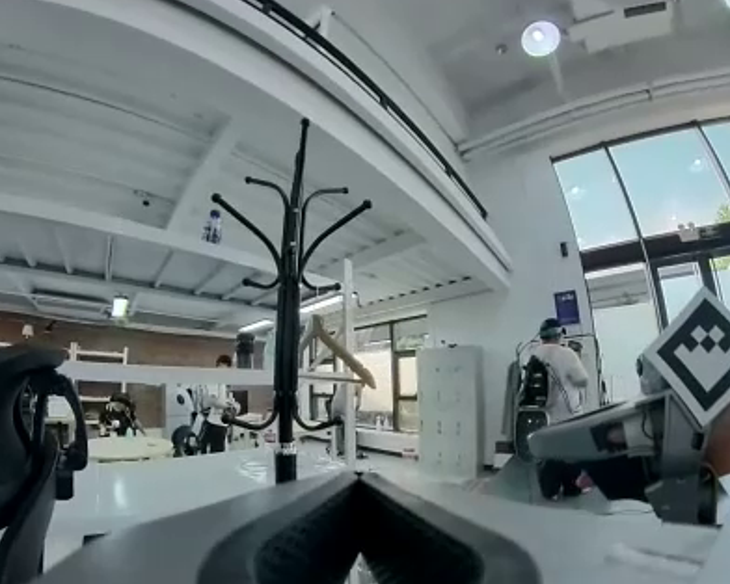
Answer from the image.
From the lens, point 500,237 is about 393.8 centimetres away.
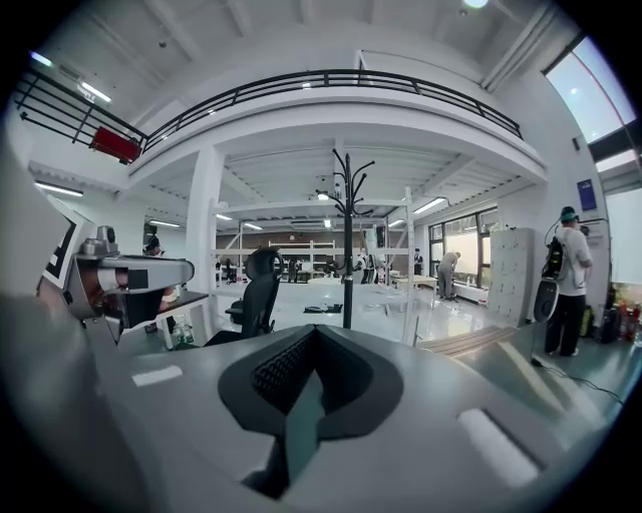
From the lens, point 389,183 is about 280.6 centimetres away.
